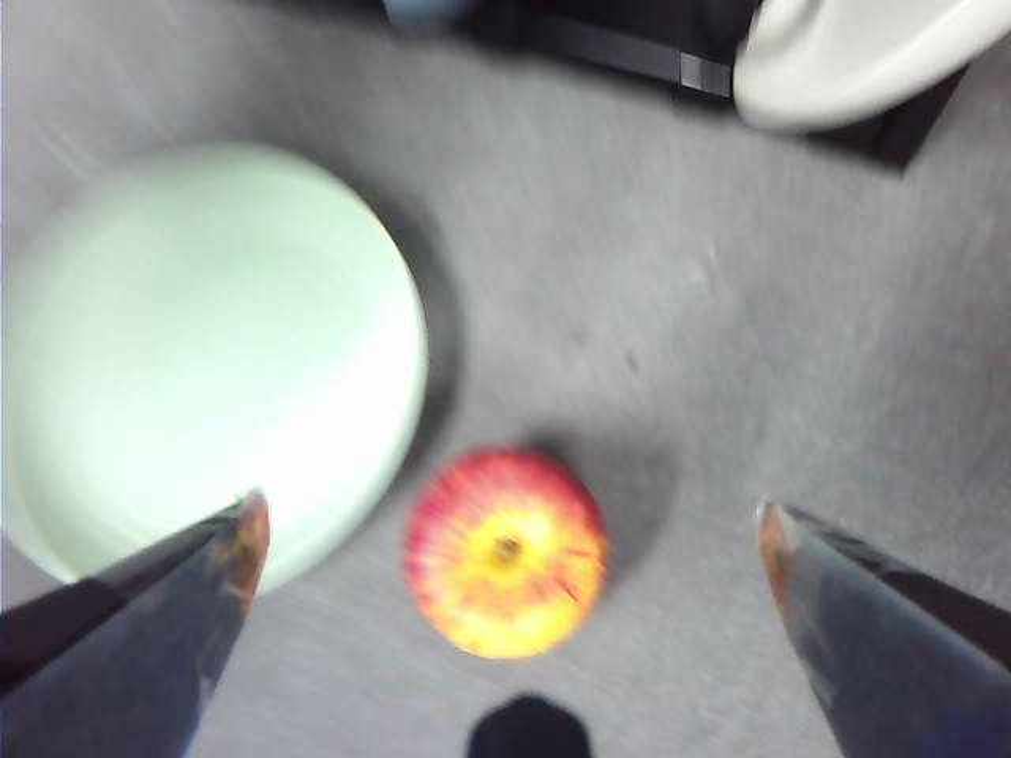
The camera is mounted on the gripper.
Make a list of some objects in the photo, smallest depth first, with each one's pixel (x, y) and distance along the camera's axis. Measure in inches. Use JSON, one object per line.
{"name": "red apple", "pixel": [506, 551], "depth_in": 9.0}
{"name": "white plastic object", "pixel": [803, 63], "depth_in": 10.4}
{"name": "light green plate", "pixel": [206, 327], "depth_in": 13.0}

